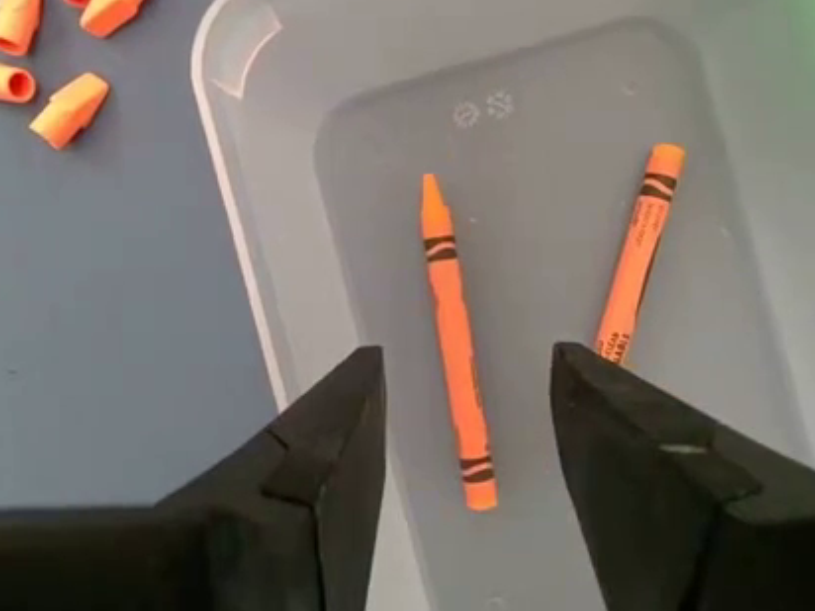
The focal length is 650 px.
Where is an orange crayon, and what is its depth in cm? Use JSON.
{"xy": [436, 216], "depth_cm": 17.8}
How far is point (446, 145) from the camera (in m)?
0.18
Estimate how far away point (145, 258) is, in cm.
19.1
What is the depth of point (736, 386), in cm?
17.3
